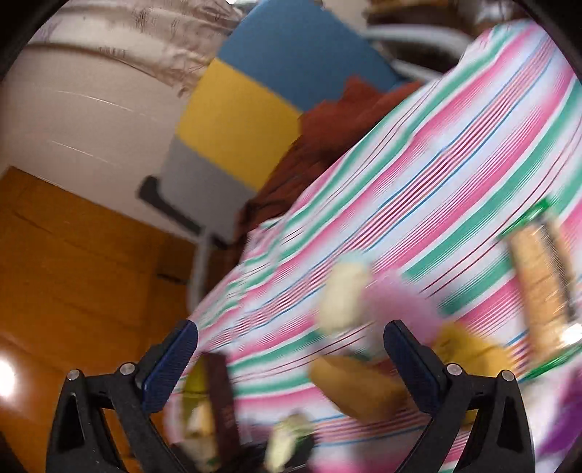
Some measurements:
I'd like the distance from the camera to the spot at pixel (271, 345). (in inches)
Approximately 11 in.
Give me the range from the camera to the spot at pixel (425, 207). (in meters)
It's about 0.17 m away.
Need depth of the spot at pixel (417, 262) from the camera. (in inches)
7 in.
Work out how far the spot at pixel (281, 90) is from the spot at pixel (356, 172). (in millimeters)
It's about 575 mm.
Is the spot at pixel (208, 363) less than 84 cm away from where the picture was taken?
Yes.
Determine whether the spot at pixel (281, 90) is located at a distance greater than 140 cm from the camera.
No.
